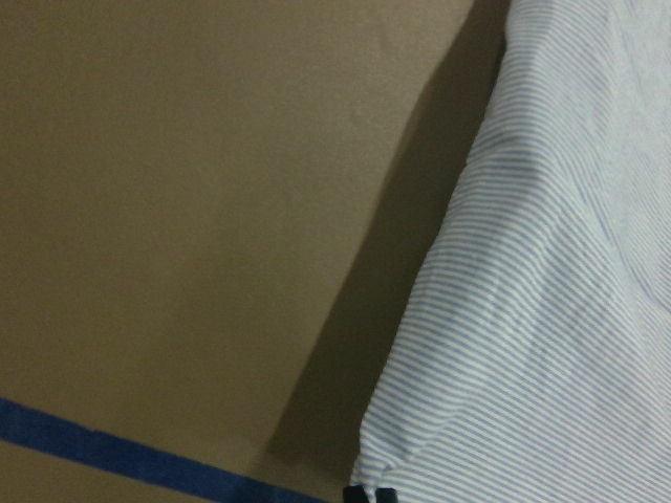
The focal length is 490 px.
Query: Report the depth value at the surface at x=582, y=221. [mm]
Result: 179 mm
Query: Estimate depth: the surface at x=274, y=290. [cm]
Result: 16.2 cm
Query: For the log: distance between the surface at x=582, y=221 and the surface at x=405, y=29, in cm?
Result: 9.6 cm
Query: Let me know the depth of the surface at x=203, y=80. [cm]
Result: 14.8 cm
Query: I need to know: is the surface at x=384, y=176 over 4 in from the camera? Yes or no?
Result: yes
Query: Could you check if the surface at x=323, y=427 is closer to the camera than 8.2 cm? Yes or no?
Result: no
